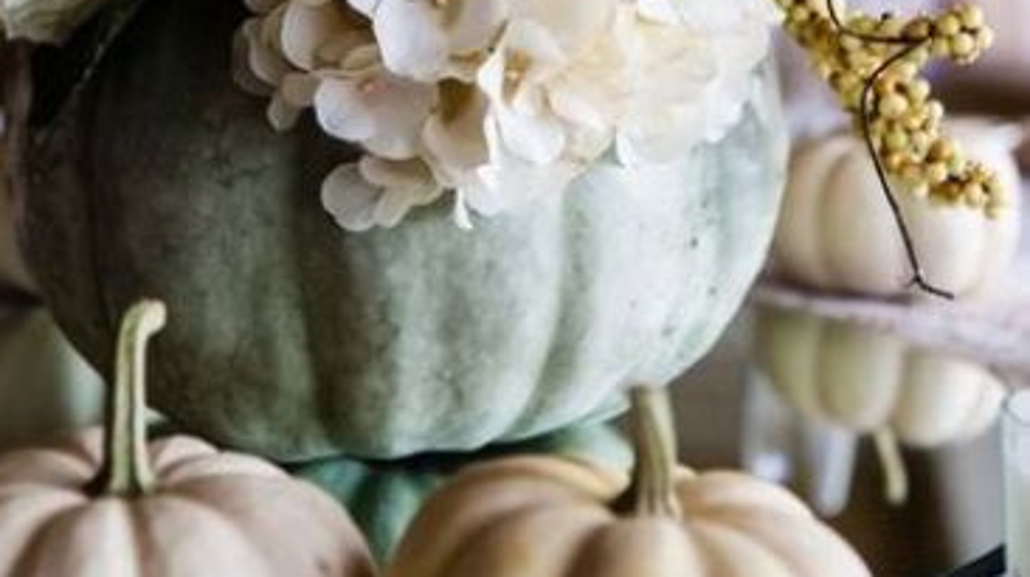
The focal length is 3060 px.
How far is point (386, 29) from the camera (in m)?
0.76
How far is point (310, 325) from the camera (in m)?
0.83
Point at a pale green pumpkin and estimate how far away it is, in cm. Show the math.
Position in the image: (361, 296)
Endpoints: (18, 195), (721, 325)
Apparent size = sqrt((721 - 18)**2 + (325 - 195)**2) = 715 px
Physical size ~ 19.7 cm
Distance = focal length * physical size / apparent size = 3060 * 19.7 / 715 = 84.3 cm
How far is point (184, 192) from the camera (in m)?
0.83
